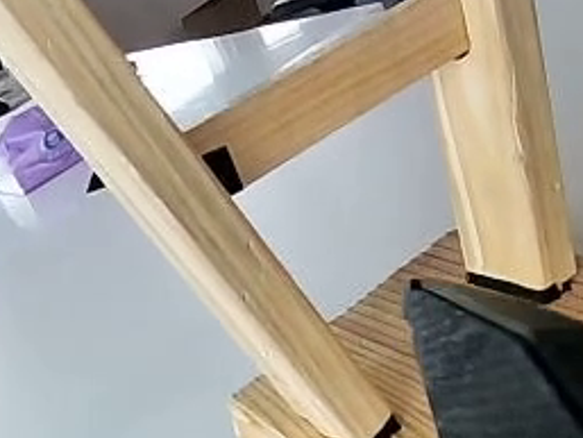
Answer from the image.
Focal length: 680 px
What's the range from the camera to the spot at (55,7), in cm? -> 15.8 centimetres
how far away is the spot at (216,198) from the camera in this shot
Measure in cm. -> 18.6 centimetres
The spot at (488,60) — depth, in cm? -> 23.5 centimetres
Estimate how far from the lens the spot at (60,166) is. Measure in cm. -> 74.9 centimetres
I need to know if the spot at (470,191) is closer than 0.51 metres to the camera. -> yes
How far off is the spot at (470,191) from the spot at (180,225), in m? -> 0.125 metres
